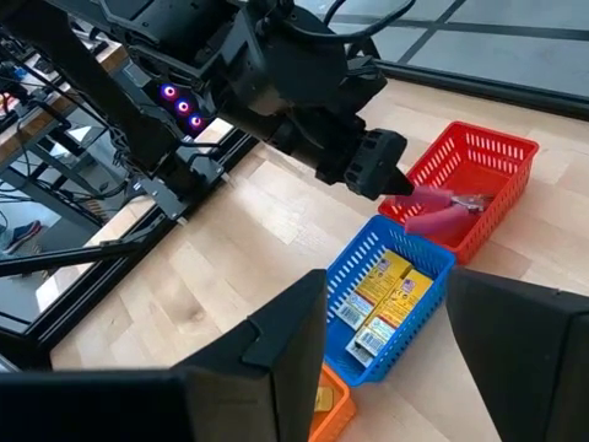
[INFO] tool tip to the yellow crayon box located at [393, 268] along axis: 309 mm.
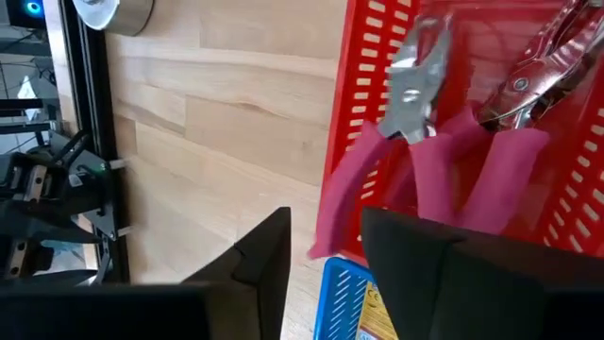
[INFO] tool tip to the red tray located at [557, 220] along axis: 34 mm.
